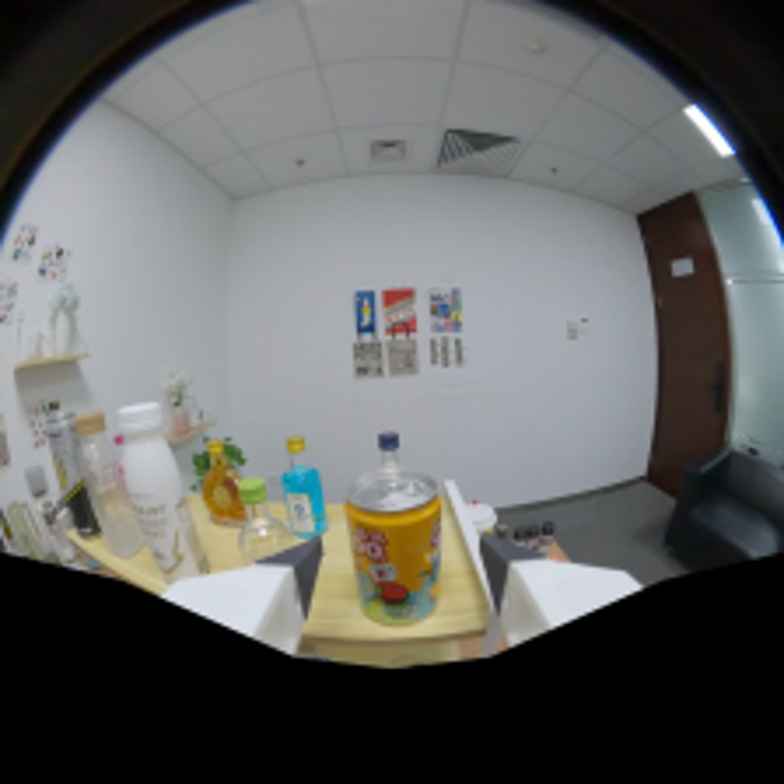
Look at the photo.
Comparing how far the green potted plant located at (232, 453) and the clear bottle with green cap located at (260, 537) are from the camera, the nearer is the clear bottle with green cap.
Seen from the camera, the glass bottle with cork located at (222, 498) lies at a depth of 27.4 cm.
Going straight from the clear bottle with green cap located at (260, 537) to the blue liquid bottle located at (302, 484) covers 9.8 cm.
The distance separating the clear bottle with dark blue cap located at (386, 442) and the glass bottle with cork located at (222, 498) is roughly 18.7 cm.
